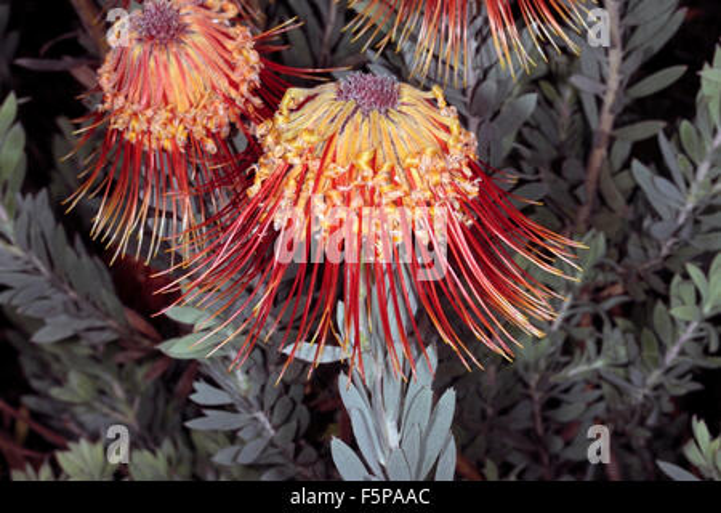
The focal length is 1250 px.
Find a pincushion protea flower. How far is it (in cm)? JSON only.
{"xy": [374, 244], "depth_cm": 28.7}
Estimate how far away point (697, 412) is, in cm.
41.7
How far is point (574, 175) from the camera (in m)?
0.381
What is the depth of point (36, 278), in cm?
38.2
